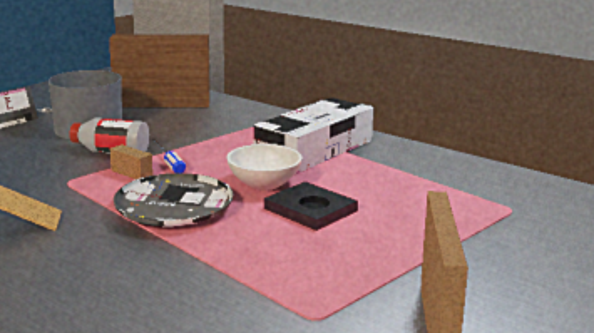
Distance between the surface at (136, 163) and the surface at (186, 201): 11 centimeters
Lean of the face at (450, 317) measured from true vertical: 0°
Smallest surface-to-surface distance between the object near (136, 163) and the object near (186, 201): 3 centimeters
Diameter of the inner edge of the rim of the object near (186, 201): 14 centimeters
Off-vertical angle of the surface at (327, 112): 90°
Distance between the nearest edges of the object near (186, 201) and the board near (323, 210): 4 centimeters
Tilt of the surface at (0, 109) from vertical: 19°
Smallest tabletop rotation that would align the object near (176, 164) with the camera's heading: 26°
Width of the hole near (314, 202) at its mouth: 4 centimeters
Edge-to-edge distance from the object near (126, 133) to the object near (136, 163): 3 centimeters
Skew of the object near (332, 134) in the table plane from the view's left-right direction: 51°
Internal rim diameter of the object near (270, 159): 9 centimeters
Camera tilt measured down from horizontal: 21°
